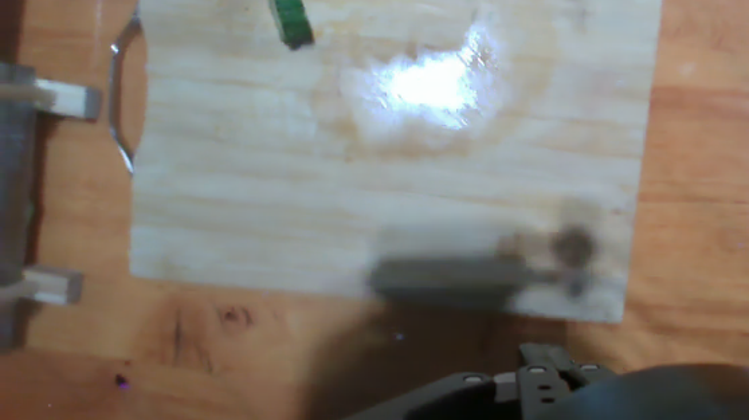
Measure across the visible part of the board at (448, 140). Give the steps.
Real span: about 32.7 cm
Edge pixels: (145, 128), (642, 148)
Apparent span = sqrt((642 - 145)^2 + (148 - 128)^2) = 497 px
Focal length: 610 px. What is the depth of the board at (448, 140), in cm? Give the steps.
Depth = focal length * real span / apparent span = 610 * 32.7 / 497 = 40.1 cm
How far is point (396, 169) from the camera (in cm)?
40.3
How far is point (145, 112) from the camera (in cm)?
39.3
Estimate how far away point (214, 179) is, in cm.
39.8
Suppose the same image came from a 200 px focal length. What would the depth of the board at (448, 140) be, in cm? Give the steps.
Depth = focal length * real span / apparent span = 200 * 32.7 / 497 = 13.2 cm
